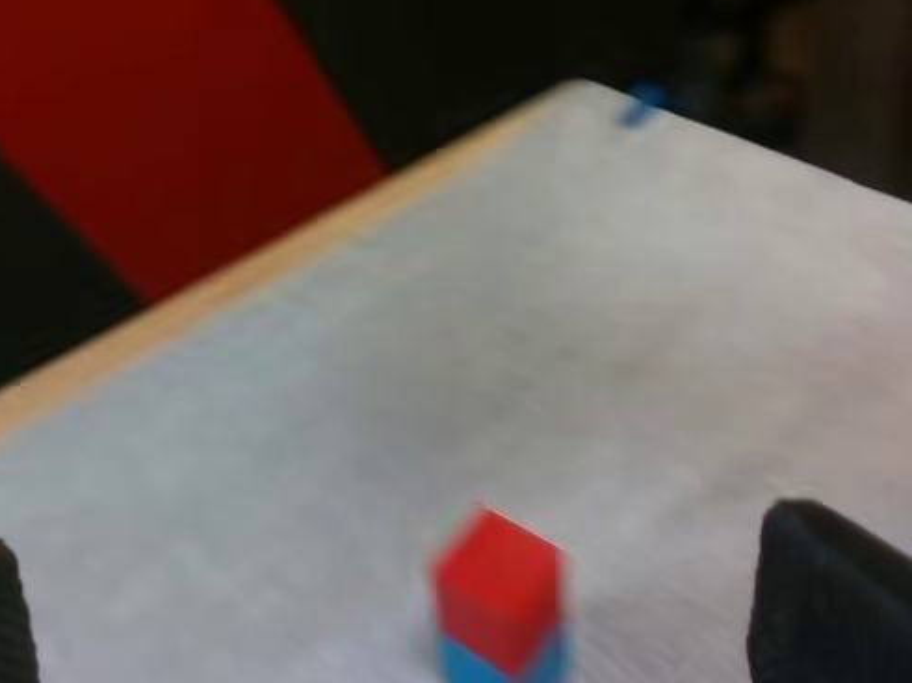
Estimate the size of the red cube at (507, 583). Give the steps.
Real size ≈ 5.4 cm
Edges: (466, 647), (538, 537)
Size in pixels = sqrt((538 - 466)^2 + (647 - 537)^2) = 131 px
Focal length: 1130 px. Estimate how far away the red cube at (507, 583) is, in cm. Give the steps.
Depth = focal length * real size / size in pixels = 1130 * 5.4 / 131 = 46.6 cm
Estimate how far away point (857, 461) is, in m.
0.56
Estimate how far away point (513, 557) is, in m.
0.45
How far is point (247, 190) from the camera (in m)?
1.15
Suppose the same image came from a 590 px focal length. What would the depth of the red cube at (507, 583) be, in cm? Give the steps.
Depth = focal length * real size / size in pixels = 590 * 5.4 / 131 = 24.3 cm
